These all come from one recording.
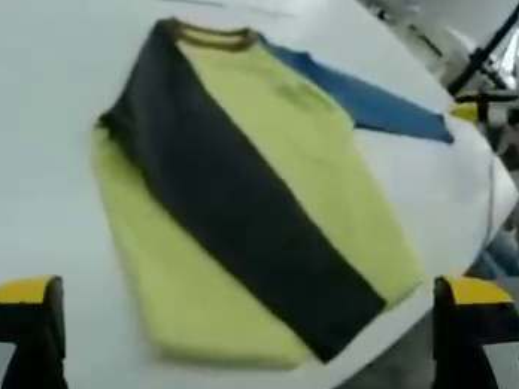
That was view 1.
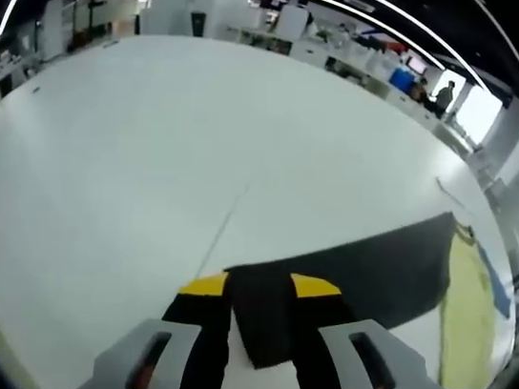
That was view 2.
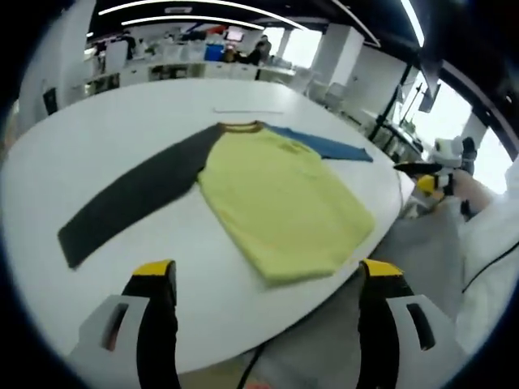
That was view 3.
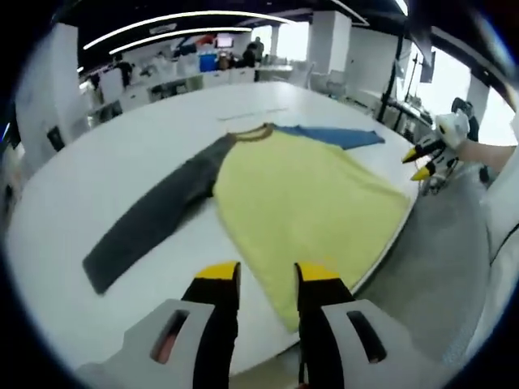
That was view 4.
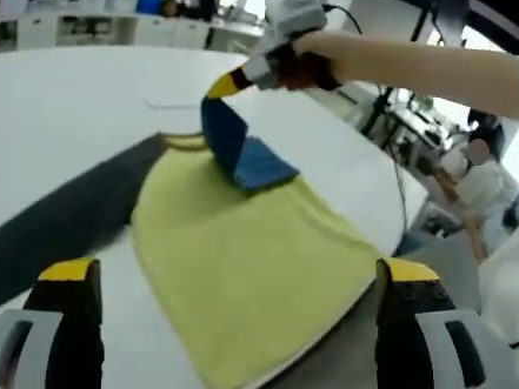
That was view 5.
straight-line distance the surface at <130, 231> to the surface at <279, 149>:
403 mm
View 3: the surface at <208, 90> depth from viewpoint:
669 mm
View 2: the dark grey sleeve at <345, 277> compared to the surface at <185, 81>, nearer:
the dark grey sleeve at <345, 277>
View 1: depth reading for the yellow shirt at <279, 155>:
332 mm
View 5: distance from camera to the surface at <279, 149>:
592 mm
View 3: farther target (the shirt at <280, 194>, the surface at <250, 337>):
the shirt at <280, 194>
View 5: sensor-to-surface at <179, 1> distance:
1866 mm
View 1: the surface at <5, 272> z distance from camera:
165 mm
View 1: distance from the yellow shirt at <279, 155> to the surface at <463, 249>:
302 mm
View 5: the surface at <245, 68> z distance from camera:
267 mm
